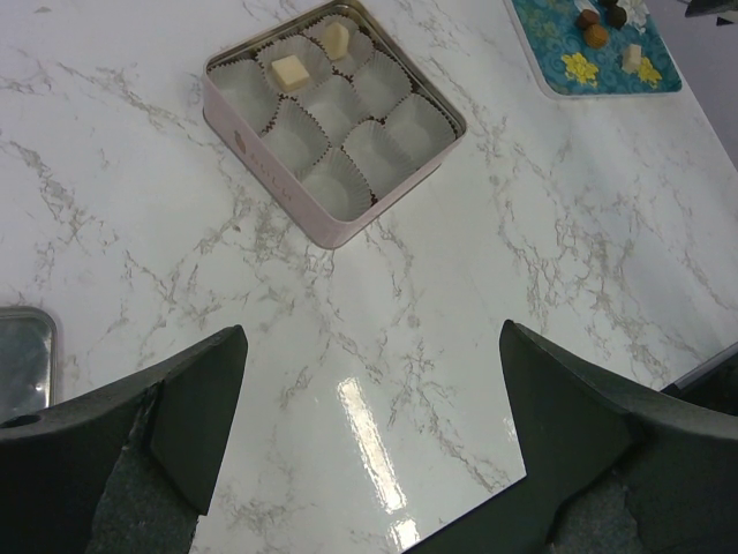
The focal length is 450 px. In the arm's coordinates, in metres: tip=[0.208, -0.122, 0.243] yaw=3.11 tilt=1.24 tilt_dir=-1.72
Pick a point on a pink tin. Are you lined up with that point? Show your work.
Pink tin: at (393, 120)
Spot straight below the gripper: (281, 395)
Error right in the picture ~ 0.089 m
Error up in the picture ~ 0.263 m
Picture right, in the arm's axes = (cos(yaw), sin(yaw)) = (cos(3.11), sin(3.11)) = (-1.000, 0.032)
Picture up, in the arm's axes = (-sin(yaw), cos(yaw)) = (-0.032, -1.000)
Move = error right * picture right + error up * picture up = 0.089 * (-1.000, 0.032) + 0.263 * (-0.032, -1.000) = (-0.097, -0.260) m
Goal = tip + move = (0.208, -0.122) + (-0.097, -0.260) = (0.111, -0.382) m
Distance to move = sqrt((-0.097)**2 + (-0.260)**2) = 0.278 m
Lined up (within 0.02 m)? 0.278 >= 0.02, so no
